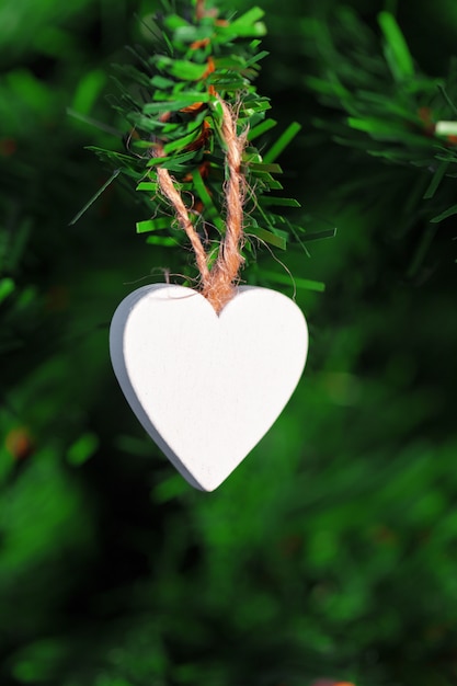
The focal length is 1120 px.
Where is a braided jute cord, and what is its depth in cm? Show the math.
Location: (233, 217)
Edge pixels: (216, 311), (220, 99)
Apparent size = sqrt((220 - 216)^2 + (311 - 99)^2) = 212 px
Actual size: about 4.5 cm
Depth = focal length * actual size / apparent size = 1120 * 4.5 / 212 = 23.8 cm
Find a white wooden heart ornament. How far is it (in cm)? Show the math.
Location: (206, 372)
Edge pixels: (197, 293), (219, 483)
Apparent size = sqrt((219 - 197)^2 + (483 - 293)^2) = 191 px
Actual size: about 4.2 cm
Depth = focal length * actual size / apparent size = 1120 * 4.2 / 191 = 24.6 cm
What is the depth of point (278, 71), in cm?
30.4
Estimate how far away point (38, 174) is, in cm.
29.7
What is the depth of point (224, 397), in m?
0.248
